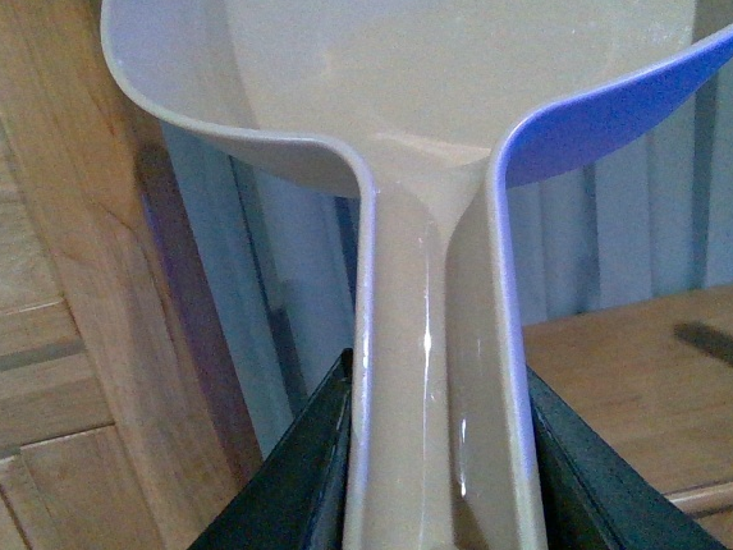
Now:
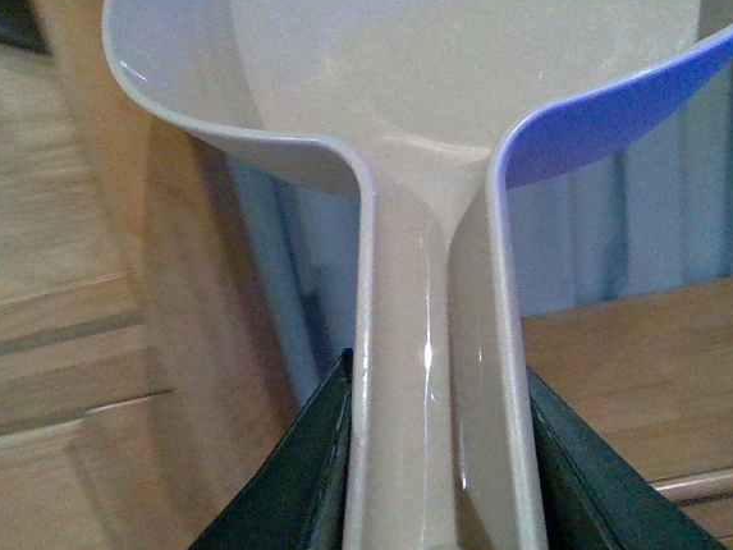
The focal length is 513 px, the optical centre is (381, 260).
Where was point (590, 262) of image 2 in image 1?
[562, 277]
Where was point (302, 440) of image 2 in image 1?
on the gripper
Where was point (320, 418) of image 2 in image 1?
on the gripper
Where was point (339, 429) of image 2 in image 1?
on the gripper
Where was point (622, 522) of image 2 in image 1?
on the gripper
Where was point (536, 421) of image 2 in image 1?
on the gripper
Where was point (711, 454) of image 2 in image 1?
[682, 472]
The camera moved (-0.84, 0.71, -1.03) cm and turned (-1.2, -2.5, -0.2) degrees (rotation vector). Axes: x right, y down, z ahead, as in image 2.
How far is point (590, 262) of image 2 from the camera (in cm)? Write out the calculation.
In image 1: (562, 277)
Lens distortion: small
With the camera's turn undone = (562, 277) rotated by (1.2, 2.5, 0.2) degrees = (587, 267)
Disparity in y = 267 - 262 = 5 px, too small to triangulate
Estimated depth ~ 82.0 cm
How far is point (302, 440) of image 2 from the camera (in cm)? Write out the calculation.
In image 1: it moves with the camera, so can't triangulate
Estimated depth ~ 7.2 cm
